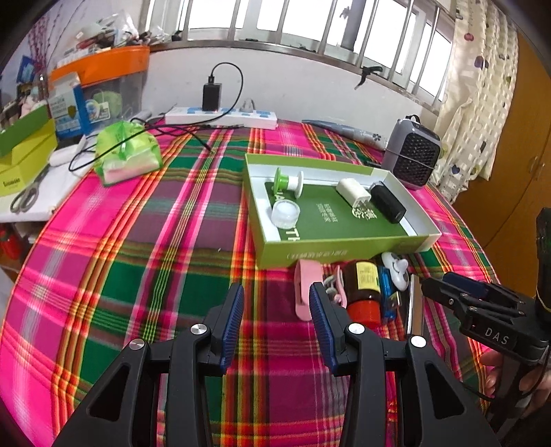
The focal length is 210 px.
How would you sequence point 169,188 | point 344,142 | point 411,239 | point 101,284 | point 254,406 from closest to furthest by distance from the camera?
point 254,406 → point 101,284 → point 411,239 → point 169,188 → point 344,142

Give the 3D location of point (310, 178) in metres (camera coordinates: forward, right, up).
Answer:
(0.291, 0.051, 0.078)

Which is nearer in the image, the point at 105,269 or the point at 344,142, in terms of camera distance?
the point at 105,269

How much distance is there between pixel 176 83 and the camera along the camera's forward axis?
1.535 feet

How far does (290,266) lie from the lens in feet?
0.60

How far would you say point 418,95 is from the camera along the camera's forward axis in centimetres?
56.7

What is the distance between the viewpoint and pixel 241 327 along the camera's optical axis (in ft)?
0.46

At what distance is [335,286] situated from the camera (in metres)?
0.17

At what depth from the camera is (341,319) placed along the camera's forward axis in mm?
84

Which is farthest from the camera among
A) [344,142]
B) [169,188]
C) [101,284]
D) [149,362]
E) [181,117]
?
[344,142]

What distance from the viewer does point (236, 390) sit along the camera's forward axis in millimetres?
108

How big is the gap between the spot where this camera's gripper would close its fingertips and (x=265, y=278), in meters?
0.04

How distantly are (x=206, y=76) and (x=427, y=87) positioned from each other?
85.9cm

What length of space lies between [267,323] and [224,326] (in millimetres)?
75

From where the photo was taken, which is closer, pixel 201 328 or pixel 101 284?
pixel 201 328

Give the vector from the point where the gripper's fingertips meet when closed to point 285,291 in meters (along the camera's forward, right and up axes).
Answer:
(0.039, 0.009, -0.012)

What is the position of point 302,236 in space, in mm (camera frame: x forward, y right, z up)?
(212, 27, -3)

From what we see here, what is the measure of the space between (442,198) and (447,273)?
0.34 metres

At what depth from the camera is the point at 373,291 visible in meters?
0.15

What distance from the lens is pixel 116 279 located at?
0.14m

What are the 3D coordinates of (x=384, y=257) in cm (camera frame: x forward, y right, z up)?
(19.1, 10.9, -2.3)

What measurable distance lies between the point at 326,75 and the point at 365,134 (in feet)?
0.82

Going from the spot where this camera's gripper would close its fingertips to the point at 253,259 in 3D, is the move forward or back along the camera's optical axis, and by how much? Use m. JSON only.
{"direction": "forward", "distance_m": 0.054}

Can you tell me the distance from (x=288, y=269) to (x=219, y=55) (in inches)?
24.48

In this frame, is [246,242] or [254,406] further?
[246,242]

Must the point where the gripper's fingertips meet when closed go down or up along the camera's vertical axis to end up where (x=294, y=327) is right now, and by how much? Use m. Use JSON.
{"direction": "down", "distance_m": 0.035}

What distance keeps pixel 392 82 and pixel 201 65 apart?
676mm
